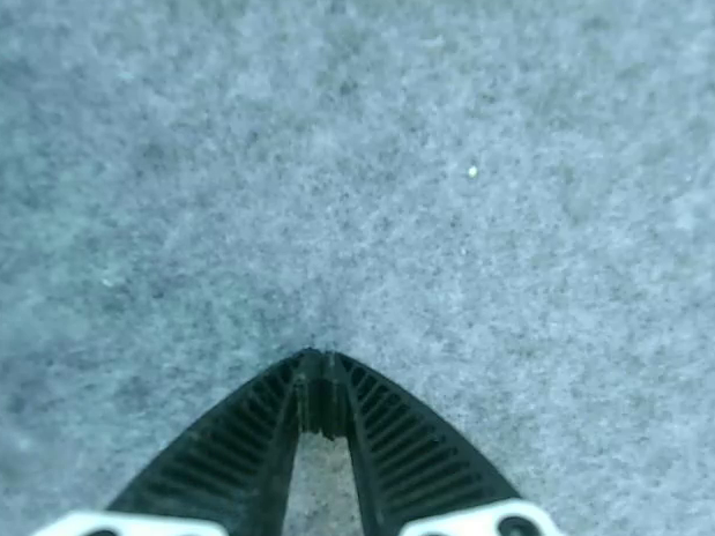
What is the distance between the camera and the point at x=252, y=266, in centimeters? Approximately 11.6 cm.
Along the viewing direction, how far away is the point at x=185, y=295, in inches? Approximately 4.6 in.
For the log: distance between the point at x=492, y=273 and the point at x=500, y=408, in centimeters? Approximately 3.3 cm.
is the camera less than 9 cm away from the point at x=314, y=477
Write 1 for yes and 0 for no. 0
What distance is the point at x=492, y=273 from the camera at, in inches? Approximately 4.6 in.
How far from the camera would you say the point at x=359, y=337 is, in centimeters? Approximately 12.0 cm.
